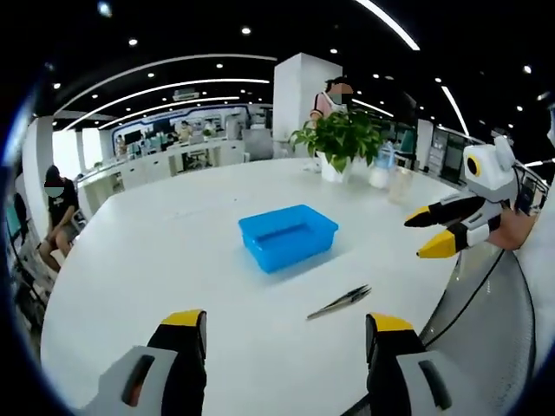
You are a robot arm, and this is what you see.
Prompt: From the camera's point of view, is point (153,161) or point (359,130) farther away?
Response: point (153,161)

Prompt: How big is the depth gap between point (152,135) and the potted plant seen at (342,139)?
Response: 9.2 ft

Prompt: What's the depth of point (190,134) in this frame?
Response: 13.1 ft

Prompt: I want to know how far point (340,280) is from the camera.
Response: 1.0 ft

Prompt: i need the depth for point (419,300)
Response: 0.8 ft

